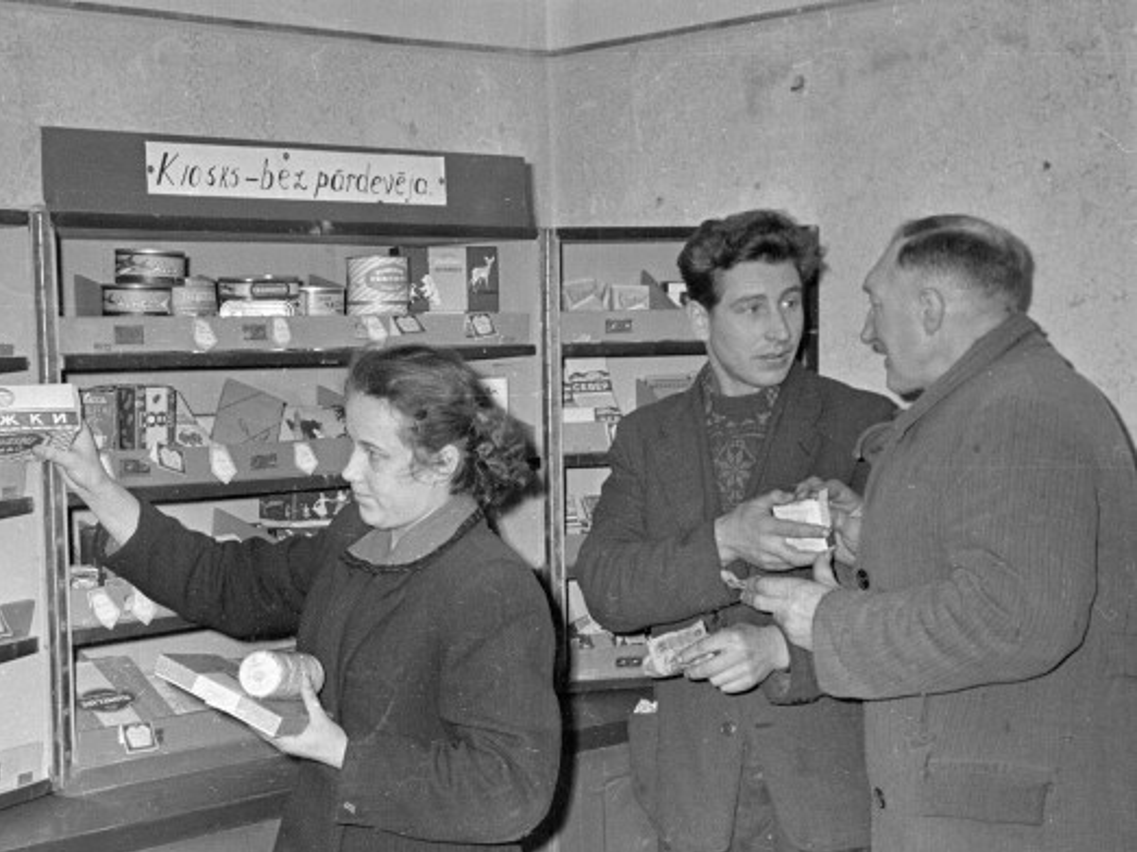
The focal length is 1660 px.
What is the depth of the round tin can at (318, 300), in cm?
401.6
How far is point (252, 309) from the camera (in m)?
3.883
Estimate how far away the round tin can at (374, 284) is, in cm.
408.6
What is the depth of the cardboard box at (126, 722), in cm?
382.0
